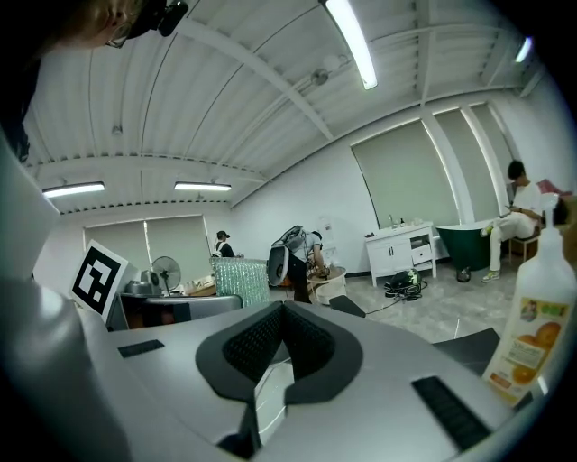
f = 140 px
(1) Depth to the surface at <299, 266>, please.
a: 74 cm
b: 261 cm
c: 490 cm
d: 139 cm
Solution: d
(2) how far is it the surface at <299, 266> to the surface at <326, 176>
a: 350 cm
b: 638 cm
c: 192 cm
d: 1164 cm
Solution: c
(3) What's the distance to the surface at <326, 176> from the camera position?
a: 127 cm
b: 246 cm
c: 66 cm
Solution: b
